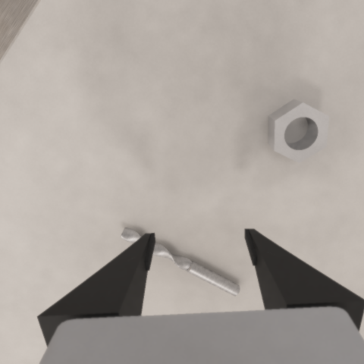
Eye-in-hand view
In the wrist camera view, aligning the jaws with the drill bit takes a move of one centimetre to the left and five centimetres down.
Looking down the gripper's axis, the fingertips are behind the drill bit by three centimetres.
